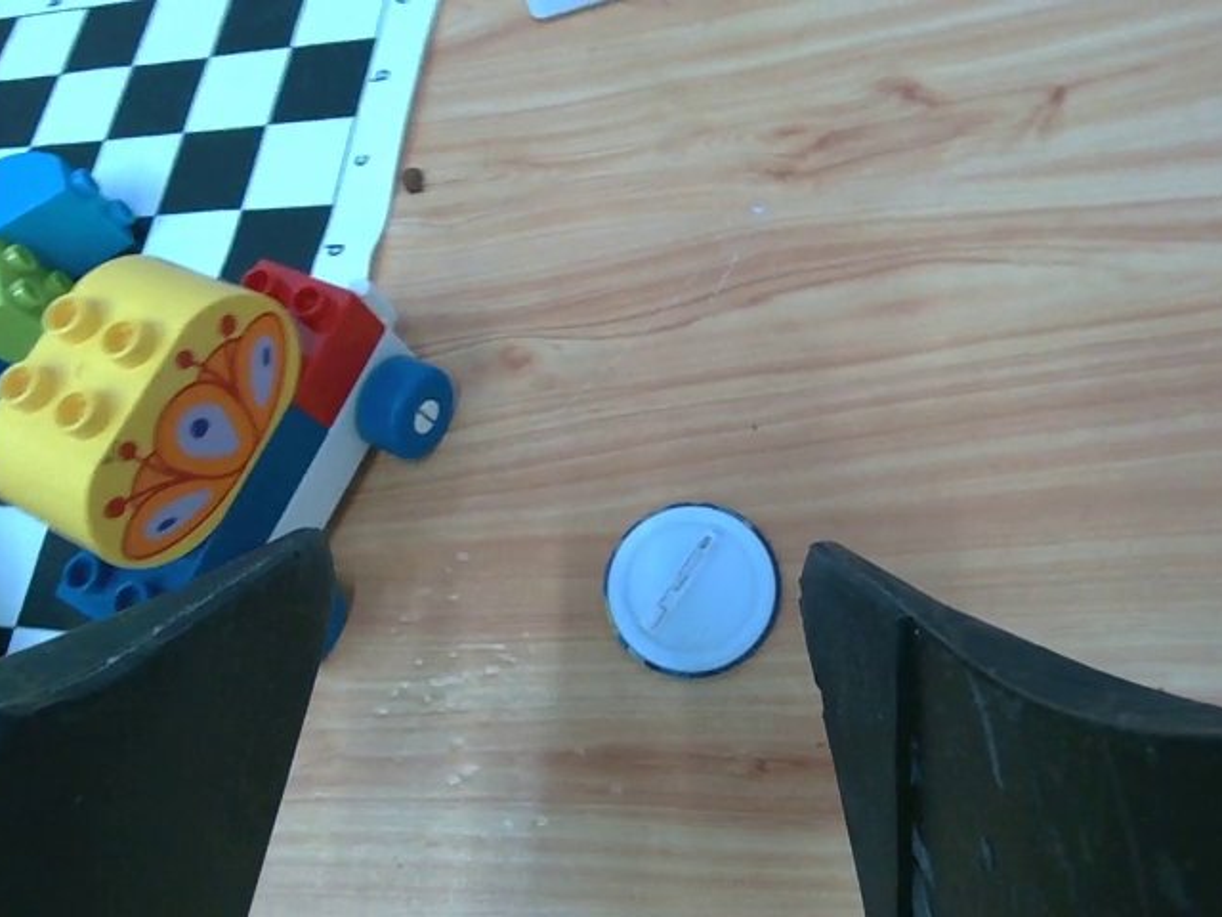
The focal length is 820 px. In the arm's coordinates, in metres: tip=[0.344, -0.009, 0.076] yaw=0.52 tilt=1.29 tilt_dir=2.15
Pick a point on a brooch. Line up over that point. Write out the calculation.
Brooch: pixel (690, 591)
Going straight down, the gripper lands at: (628, 618)
Error right in the picture ≈ 0.016 m
Error up in the picture ≈ 0.006 m
Picture right, in the arm's axes = (cos(yaw), sin(yaw)) = (cos(0.52), sin(0.52)) = (0.868, 0.497)
Picture up, in the arm's axes = (-sin(yaw), cos(yaw)) = (-0.497, 0.868)
Move = error right × picture right + error up × picture up = 0.016 × (0.868, 0.497) + 0.006 × (-0.497, 0.868) = (0.011, 0.013) m
New position = tip + move = (0.344, -0.009) + (0.011, 0.013) = (0.355, 0.004) m
Distance to move = √(0.011² + 0.013²) = 0.017 m
Lined up before the move (within 0.02 m)? 0.017 < 0.02, so yes
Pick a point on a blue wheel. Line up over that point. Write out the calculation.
Blue wheel: pixel (409, 405)
Going straight down, the gripper lands at: (628, 618)
Error right in the picture ≈ -0.053 m
Error up in the picture ≈ 0.054 m
Picture right, in the arm's axes = (cos(yaw), sin(yaw)) = (cos(0.52), sin(0.52)) = (0.868, 0.497)
Picture up, in the arm's axes = (-sin(yaw), cos(yaw)) = (-0.497, 0.868)
Move = error right × picture right + error up × picture up = -0.053 × (0.868, 0.497) + 0.054 × (-0.497, 0.868) = (-0.073, 0.021) m
New position = tip + move = (0.344, -0.009) + (-0.073, 0.021) = (0.271, 0.012) m
Distance to move = √((-0.073)² + 0.021²) = 0.076 m
Lined up before the move (within 0.02 m)? 0.076 ≥ 0.02, so no
